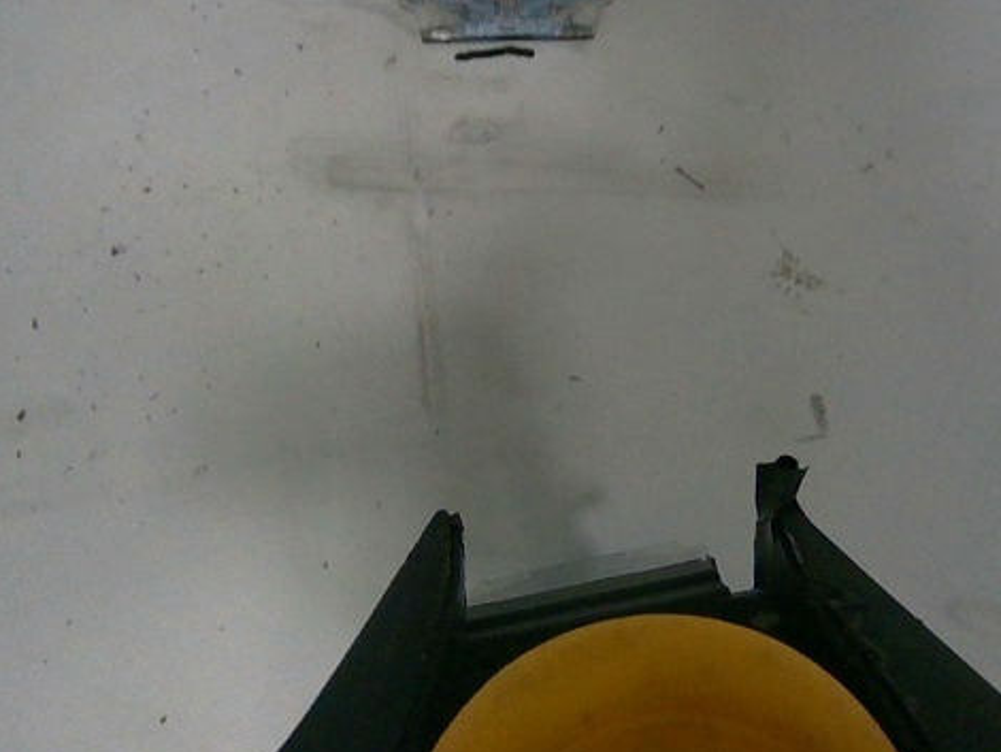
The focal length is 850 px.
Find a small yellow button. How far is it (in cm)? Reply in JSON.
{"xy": [667, 725], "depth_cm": 6.0}
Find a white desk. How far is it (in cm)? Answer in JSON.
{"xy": [145, 344], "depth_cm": 15.1}
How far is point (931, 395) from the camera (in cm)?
14.8
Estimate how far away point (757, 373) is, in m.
0.149
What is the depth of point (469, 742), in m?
0.062
